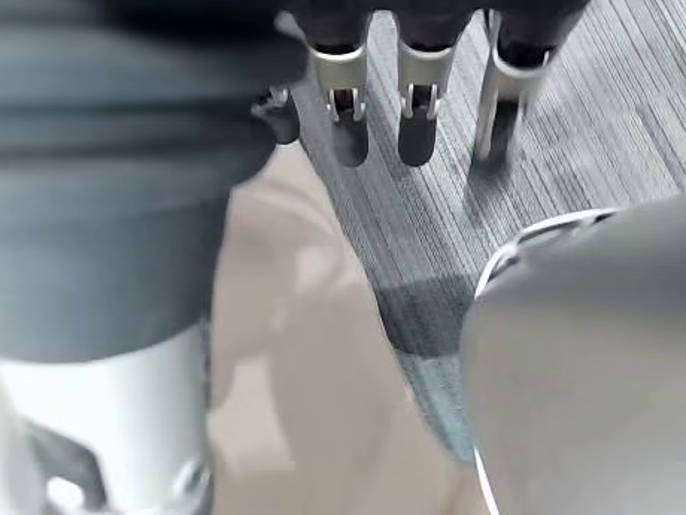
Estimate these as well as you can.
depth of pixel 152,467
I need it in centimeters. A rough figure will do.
7
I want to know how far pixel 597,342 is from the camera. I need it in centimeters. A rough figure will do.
11
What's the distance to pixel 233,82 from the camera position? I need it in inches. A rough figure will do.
2
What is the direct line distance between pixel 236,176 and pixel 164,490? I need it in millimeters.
48
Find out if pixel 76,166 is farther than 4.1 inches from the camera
No.
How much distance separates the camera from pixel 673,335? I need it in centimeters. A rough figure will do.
9
